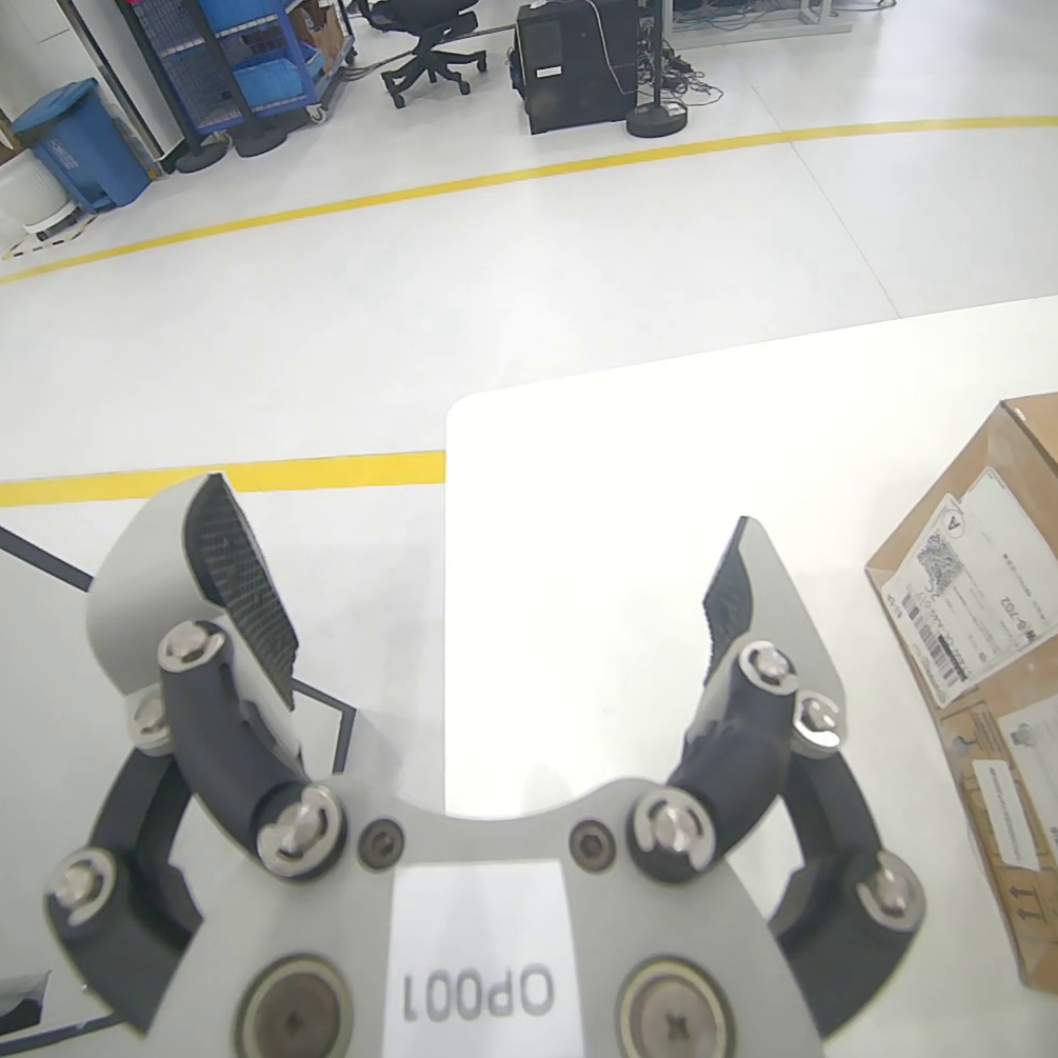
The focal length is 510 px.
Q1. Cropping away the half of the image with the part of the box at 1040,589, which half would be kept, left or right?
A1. Left.

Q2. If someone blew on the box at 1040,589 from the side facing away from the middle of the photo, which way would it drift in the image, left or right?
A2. Left.

